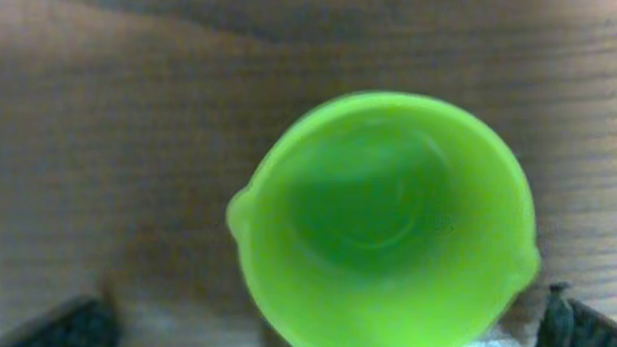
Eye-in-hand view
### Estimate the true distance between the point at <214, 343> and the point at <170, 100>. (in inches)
2.0

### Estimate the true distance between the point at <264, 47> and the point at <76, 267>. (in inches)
2.3

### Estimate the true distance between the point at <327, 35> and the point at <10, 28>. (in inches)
2.4

